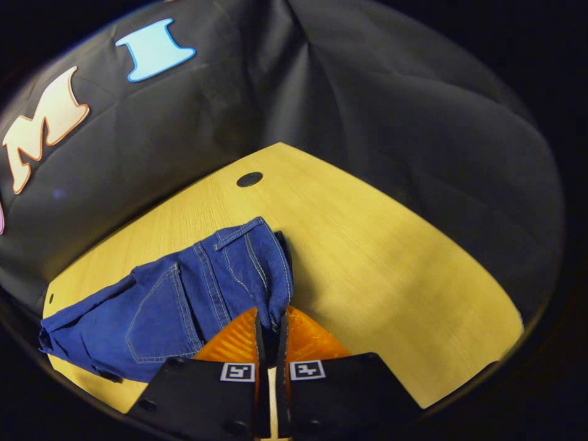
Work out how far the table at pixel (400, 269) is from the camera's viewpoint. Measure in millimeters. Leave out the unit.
185
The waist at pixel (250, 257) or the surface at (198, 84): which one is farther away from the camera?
surface at (198, 84)
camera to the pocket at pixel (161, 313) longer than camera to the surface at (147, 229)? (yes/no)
no
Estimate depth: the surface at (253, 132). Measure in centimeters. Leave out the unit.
44.5
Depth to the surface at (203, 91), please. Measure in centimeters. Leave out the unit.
31.2
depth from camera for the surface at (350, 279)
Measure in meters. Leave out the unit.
0.192
